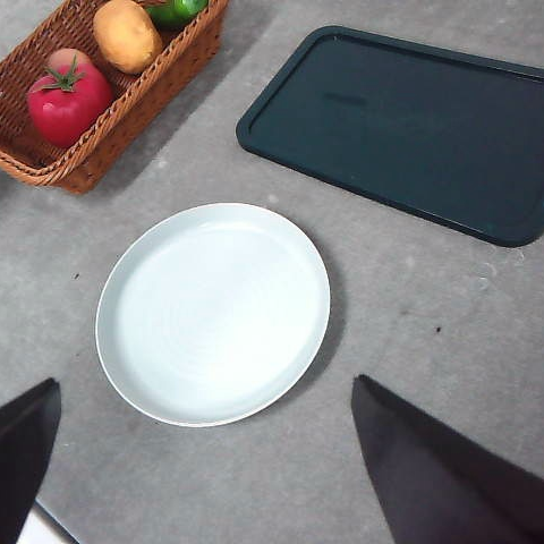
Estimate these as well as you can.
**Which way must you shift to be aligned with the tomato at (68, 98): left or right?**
For the tomato at (68, 98), it's left.

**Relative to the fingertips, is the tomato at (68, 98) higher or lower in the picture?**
The tomato at (68, 98) is higher in the picture.

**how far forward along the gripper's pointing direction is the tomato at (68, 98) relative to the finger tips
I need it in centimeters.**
Around 39.8 centimeters forward.

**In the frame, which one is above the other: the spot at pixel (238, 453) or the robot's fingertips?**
The robot's fingertips appear above the spot at pixel (238, 453) in the frame.

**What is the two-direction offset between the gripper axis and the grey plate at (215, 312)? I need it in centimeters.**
The gripper should go 0.7 centimeters right and 10.2 centimeters down.

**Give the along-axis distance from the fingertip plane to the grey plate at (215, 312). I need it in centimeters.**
The grey plate at (215, 312) is 25.5 centimeters ahead.

